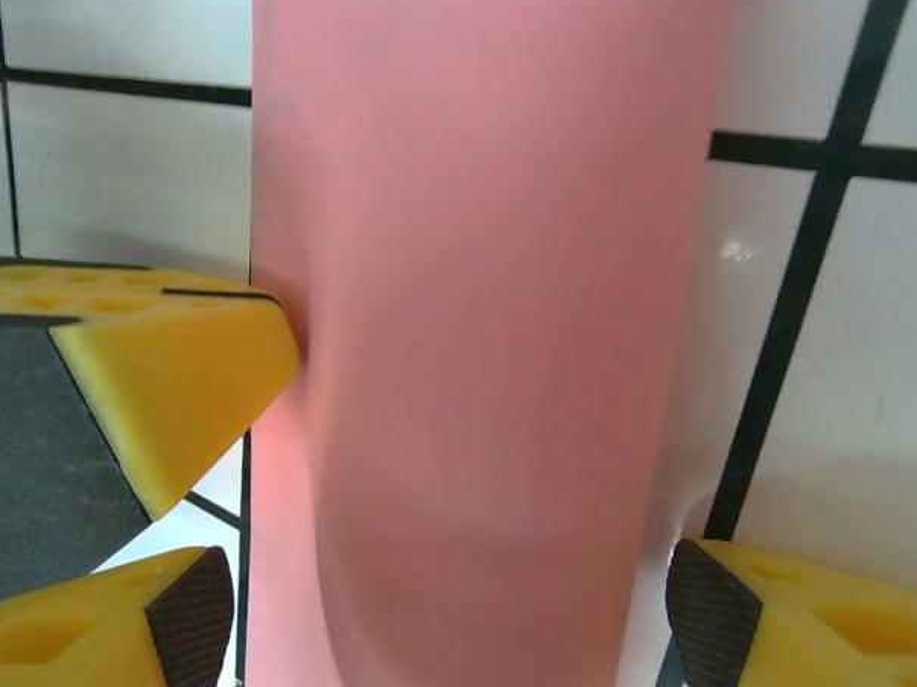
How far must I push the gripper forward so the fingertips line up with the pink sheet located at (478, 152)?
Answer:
34 millimeters
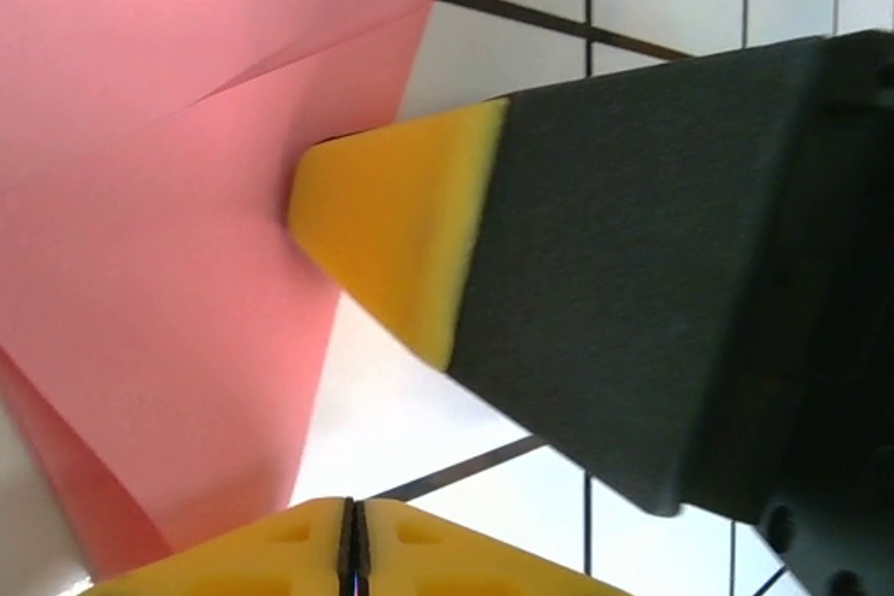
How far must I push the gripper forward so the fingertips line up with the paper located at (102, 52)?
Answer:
30 millimeters
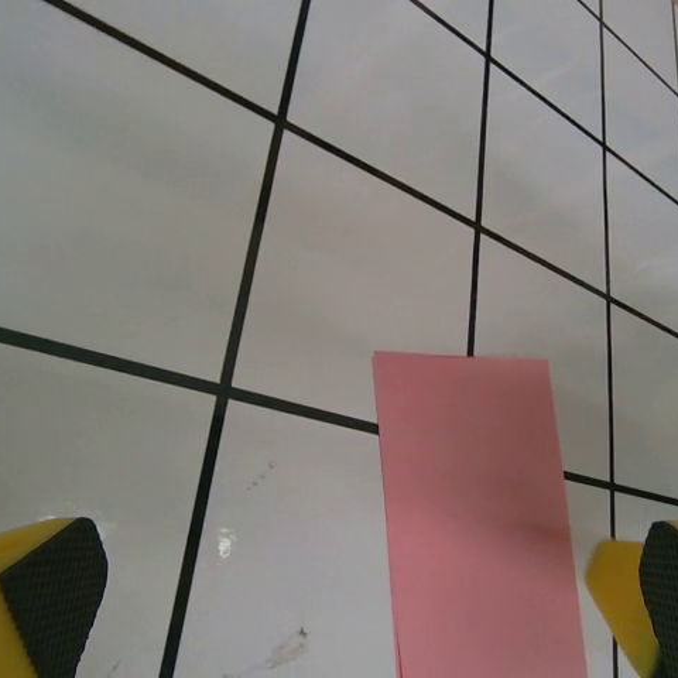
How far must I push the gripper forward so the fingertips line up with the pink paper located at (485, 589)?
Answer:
79 millimeters
